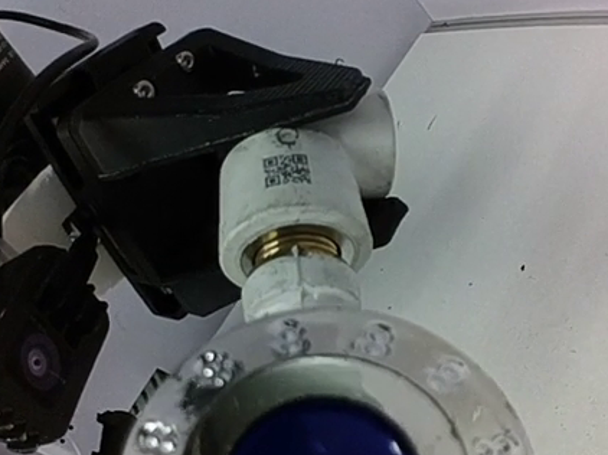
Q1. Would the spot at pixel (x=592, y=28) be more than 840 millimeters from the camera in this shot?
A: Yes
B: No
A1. B

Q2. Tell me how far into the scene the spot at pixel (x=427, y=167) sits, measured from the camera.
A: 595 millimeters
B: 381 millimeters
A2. A

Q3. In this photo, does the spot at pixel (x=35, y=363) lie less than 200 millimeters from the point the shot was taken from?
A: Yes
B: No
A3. A

